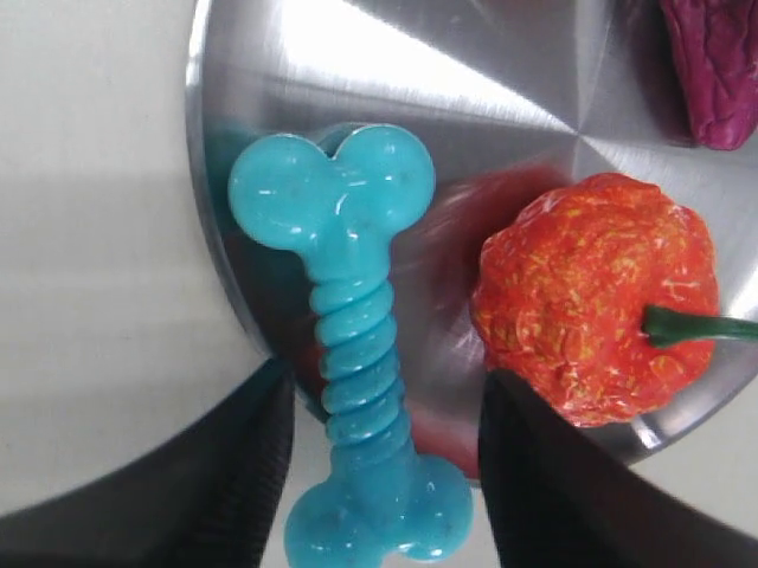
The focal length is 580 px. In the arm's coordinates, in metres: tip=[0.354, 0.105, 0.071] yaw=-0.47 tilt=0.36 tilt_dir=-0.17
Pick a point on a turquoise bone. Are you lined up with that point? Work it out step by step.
Turquoise bone: at (355, 343)
Spot straight below the gripper: (320, 337)
Offset right in the picture ~ 0.009 m
Offset up in the picture ~ -0.001 m
Picture right, in the arm's axes = (cos(yaw), sin(yaw)) = (cos(-0.47), sin(-0.47)) = (0.892, -0.453)
Picture up, in the arm's axes = (-sin(yaw), cos(yaw)) = (0.453, 0.892)
Move = offset right * picture right + offset up * picture up = 0.009 * (0.892, -0.453) + (-0.001) * (0.453, 0.892) = (0.008, -0.005) m
New position = tip + move = (0.354, 0.105) + (0.008, -0.005) = (0.362, 0.100) m
Length of the move = sqrt(0.008**2 + (-0.005)**2) = 0.009 m
Lined up (within 0.02 m)? 0.009 < 0.02, so yes
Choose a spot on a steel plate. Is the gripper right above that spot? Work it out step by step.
Steel plate: at (355, 72)
Spot straight below the gripper: (320, 337)
Offset right in the picture ~ 0.019 m
Offset up in the picture ~ 0.073 m
Picture right, in the arm's axes = (cos(yaw), sin(yaw)) = (cos(-0.47), sin(-0.47)) = (0.892, -0.453)
Picture up, in the arm's axes = (-sin(yaw), cos(yaw)) = (0.453, 0.892)
Move = offset right * picture right + offset up * picture up = 0.019 * (0.892, -0.453) + 0.073 * (0.453, 0.892) = (0.050, 0.057) m
New position = tip + move = (0.354, 0.105) + (0.050, 0.057) = (0.404, 0.162) m
Length of the move = sqrt(0.050**2 + 0.057**2) = 0.076 m
Lined up (within 0.02 m)? 0.076 >= 0.02, so no
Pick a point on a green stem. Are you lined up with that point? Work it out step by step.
Green stem: at (681, 327)
Spot straight below the gripper: (320, 337)
Offset right in the picture ~ 0.095 m
Offset up in the picture ~ 0.005 m
Picture right, in the arm's axes = (cos(yaw), sin(yaw)) = (cos(-0.47), sin(-0.47)) = (0.892, -0.453)
Picture up, in the arm's axes = (-sin(yaw), cos(yaw)) = (0.453, 0.892)
Move = offset right * picture right + offset up * picture up = 0.095 * (0.892, -0.453) + 0.005 * (0.453, 0.892) = (0.087, -0.039) m
New position = tip + move = (0.354, 0.105) + (0.087, -0.039) = (0.441, 0.066) m
Length of the move = sqrt(0.087**2 + (-0.039)**2) = 0.095 m
Lined up (within 0.02 m)? 0.095 >= 0.02, so no
